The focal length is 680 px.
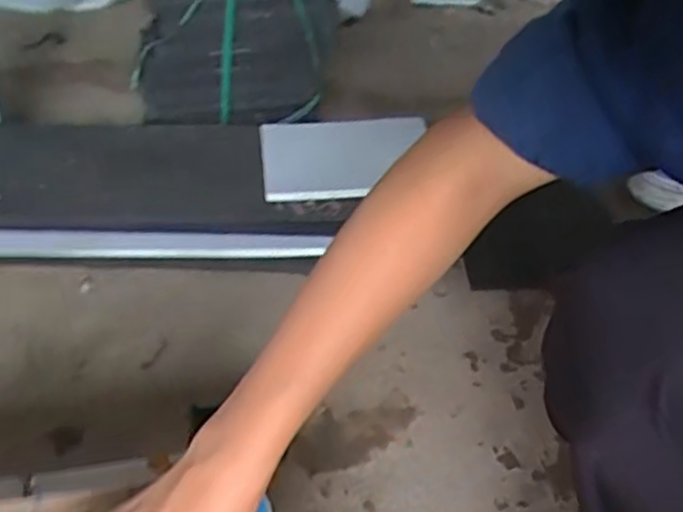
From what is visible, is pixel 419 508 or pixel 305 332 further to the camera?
pixel 419 508

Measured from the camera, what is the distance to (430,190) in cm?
34.8

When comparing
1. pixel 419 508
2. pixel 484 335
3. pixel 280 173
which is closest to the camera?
pixel 419 508

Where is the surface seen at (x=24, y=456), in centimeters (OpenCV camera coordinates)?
(-29.5, 18.7, 63.9)

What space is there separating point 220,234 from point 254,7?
435 mm

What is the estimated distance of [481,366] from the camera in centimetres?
76.2

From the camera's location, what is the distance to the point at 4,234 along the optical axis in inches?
32.88

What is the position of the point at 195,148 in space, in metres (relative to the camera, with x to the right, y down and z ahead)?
(-0.227, -0.167, 1.056)

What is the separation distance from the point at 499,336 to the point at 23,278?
0.571 metres

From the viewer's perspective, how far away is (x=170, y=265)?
2.791 ft

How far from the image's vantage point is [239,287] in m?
0.830

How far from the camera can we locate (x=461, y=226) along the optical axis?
1.189 ft

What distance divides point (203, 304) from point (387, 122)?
1.473 feet

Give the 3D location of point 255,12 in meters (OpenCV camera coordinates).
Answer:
(-0.138, -0.388, 1.086)

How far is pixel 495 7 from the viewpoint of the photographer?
1988 mm

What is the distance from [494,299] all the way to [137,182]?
0.563 meters

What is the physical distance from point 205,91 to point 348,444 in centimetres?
67.6

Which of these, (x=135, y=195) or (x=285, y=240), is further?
(x=135, y=195)

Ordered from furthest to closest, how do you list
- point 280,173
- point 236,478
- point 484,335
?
point 280,173
point 484,335
point 236,478

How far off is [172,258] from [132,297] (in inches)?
2.84

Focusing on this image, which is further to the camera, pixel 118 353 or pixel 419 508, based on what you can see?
pixel 118 353

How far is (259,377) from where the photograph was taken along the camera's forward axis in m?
0.352

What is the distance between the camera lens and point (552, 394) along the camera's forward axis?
0.293 metres
